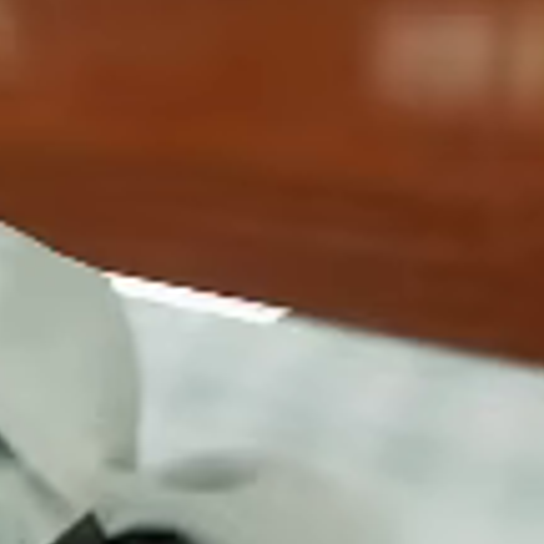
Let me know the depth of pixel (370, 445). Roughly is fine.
Looks like 73 centimeters.

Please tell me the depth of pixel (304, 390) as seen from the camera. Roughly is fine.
Depth: 76 centimeters.

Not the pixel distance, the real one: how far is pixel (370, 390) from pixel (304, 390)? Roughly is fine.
~4 centimeters

